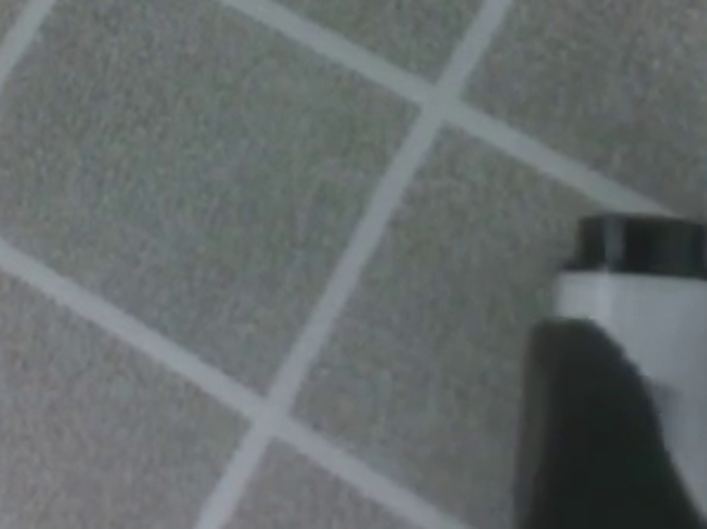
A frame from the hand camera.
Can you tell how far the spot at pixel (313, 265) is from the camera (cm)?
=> 15.9 cm.
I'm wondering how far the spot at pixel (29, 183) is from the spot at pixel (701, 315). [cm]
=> 7.6 cm.
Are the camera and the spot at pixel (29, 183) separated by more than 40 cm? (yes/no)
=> No.
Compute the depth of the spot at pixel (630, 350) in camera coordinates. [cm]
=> 14.8 cm.
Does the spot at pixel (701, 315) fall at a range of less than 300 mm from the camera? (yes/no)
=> Yes.
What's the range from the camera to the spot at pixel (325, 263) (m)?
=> 0.158 m.
